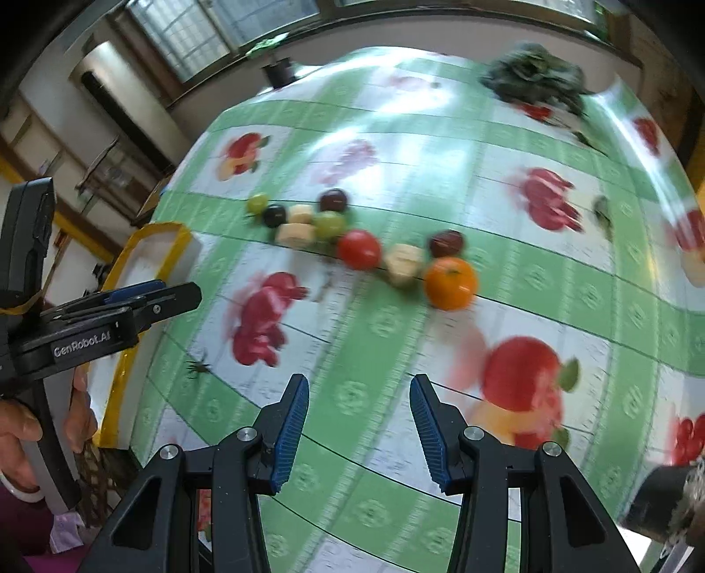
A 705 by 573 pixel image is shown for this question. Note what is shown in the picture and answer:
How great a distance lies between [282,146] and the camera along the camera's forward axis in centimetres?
32.6

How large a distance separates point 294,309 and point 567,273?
22.4 cm

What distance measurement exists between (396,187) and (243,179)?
0.228 m

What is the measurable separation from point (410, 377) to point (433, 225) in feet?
0.412

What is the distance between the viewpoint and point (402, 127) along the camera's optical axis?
0.284 meters

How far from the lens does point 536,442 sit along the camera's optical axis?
0.423 feet

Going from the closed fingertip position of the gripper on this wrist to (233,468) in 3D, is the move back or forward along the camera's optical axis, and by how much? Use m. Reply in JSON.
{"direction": "back", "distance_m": 0.070}

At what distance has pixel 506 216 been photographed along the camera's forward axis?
0.195 m

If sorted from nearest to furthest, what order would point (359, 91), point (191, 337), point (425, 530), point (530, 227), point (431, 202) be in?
point (425, 530)
point (530, 227)
point (431, 202)
point (191, 337)
point (359, 91)

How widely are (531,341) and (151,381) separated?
1.220 ft

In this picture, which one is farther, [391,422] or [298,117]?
[298,117]

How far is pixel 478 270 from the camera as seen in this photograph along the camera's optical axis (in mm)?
186

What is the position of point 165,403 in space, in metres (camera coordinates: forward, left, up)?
(0.225, 0.199, -0.096)

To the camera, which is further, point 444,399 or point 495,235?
point 495,235

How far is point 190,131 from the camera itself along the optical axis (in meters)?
1.344

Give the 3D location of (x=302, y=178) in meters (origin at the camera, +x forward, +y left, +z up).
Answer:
(0.292, 0.062, 0.160)

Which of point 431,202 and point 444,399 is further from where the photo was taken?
point 431,202

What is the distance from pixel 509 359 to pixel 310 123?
390 millimetres

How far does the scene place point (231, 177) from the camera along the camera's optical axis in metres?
0.333

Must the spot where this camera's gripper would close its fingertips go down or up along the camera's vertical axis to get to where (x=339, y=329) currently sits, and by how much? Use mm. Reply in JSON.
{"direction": "up", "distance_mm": 24}

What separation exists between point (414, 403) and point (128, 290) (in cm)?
22.7

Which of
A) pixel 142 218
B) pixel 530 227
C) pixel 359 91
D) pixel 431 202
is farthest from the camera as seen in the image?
pixel 142 218

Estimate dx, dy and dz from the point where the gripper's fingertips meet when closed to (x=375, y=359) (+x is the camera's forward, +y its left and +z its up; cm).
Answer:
(5.5, -1.3, 0.5)

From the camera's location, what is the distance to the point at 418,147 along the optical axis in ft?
0.849

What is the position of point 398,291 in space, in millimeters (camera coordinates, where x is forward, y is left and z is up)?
(199, -32, 16)

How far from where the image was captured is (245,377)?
0.208 metres

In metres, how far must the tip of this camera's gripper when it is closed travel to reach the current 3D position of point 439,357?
0.070
